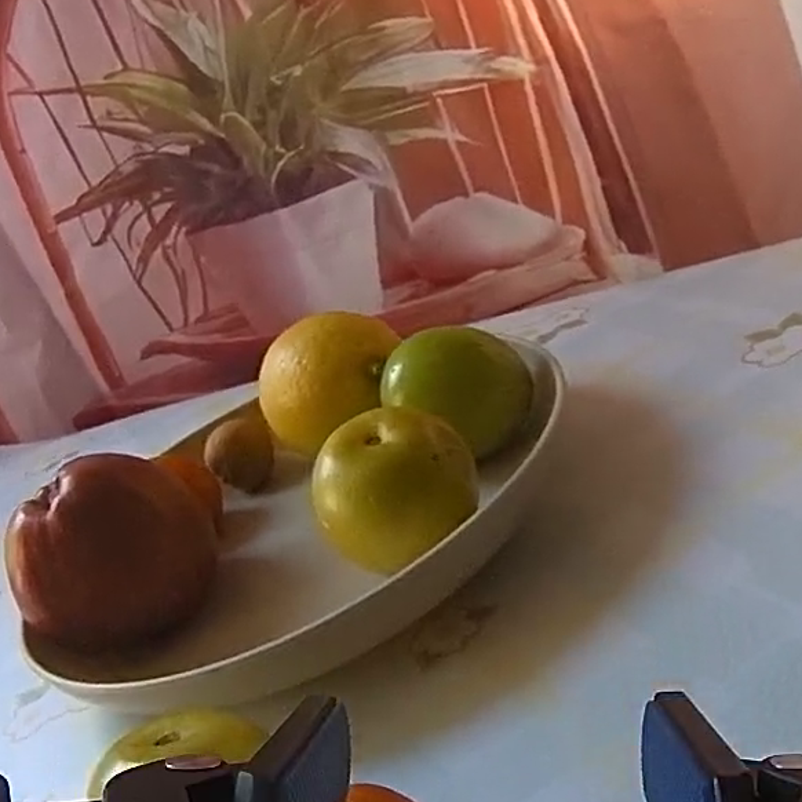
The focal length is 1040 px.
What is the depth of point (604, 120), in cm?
53.7
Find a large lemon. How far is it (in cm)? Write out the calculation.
Position in the image: (321, 365)
Edges: (266, 419), (386, 323)
Size in the image = √((386 − 266)² + (419 − 323)²) = 154 px
Physical size ≈ 5.4 cm
Depth = focal length × physical size ÷ size in the image = 1040 × 5.4 ÷ 154 = 36.5 cm
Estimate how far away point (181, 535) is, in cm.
30.8
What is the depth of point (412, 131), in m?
0.562
